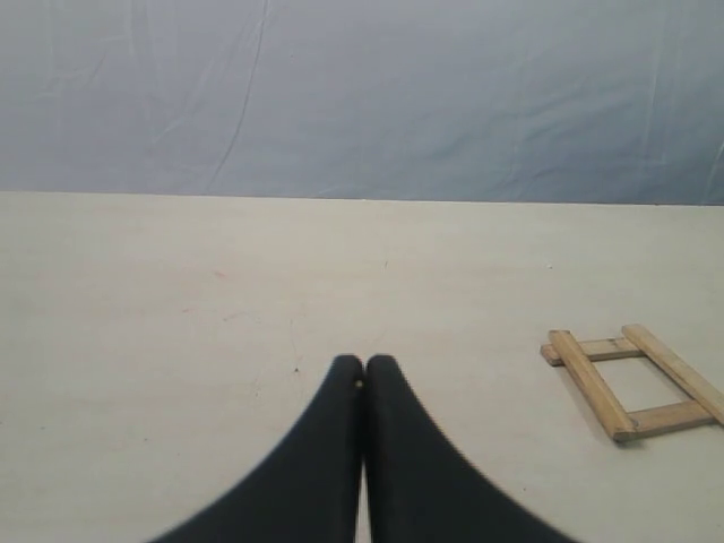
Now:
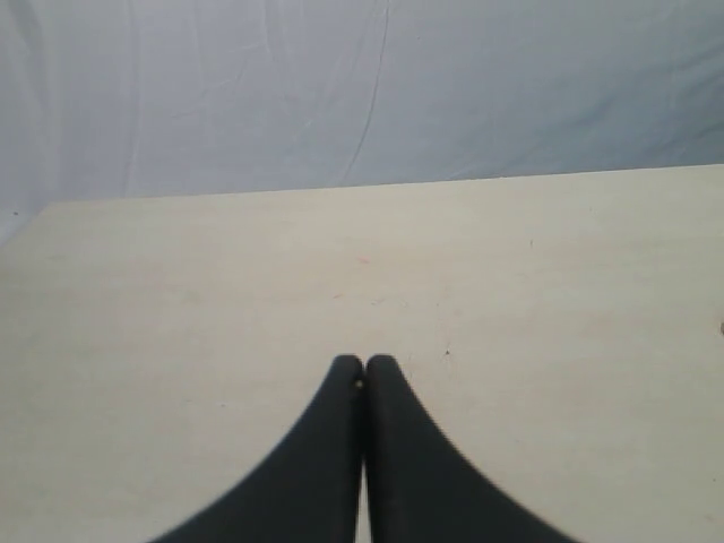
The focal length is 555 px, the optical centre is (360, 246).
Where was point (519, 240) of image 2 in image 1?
[375, 261]
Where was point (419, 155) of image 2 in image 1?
[286, 171]
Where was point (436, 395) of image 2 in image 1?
[281, 413]
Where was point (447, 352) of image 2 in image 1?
[296, 369]
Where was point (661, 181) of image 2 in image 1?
[502, 215]
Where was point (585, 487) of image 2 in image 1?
hidden
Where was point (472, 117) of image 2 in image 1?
[340, 139]
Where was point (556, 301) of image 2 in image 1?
[403, 321]
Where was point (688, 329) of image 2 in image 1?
[513, 350]
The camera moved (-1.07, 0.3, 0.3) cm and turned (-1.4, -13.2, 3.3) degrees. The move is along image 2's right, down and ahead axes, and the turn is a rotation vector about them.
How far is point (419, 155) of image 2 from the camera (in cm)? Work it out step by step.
Same point in image 1: (286, 171)
Lens distortion: small
Corrected for the turn = (286, 171) rotated by (1.4, 13.2, -3.3) degrees = (410, 158)
Shift in x = 410 - 419 = -9 px, too small to triangulate
Depth by eye ≈ 74.6 cm
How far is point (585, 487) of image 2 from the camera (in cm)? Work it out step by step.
Same point in image 1: hidden, so can't triangulate
Depth by eye ≈ 30.9 cm
